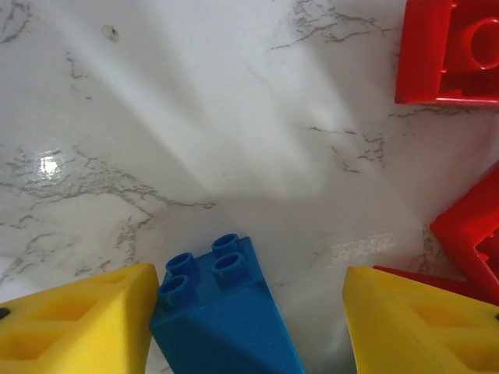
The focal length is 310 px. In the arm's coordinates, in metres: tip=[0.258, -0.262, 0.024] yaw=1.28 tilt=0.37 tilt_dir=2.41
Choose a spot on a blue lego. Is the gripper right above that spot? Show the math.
Blue lego: at (217, 323)
Spot straight below the gripper: (251, 280)
Error right in the picture ≈ -0.011 m
Error up in the picture ≈ -0.003 m
Picture right, in the arm's axes = (cos(yaw), sin(yaw)) = (cos(1.28), sin(1.28)) = (0.287, 0.958)
Picture up, in the arm's axes = (-sin(yaw), cos(yaw)) = (-0.958, 0.287)
Move = error right × picture right + error up × picture up = -0.011 × (0.287, 0.958) + (-0.003) × (-0.958, 0.287) = (0.000, -0.011) m
New position = tip + move = (0.258, -0.262) + (0.000, -0.011) = (0.258, -0.273) m
Distance to move = √(0.000² + (-0.011)²) = 0.011 m
Lined up (within 0.02 m)? 0.011 < 0.02, so yes
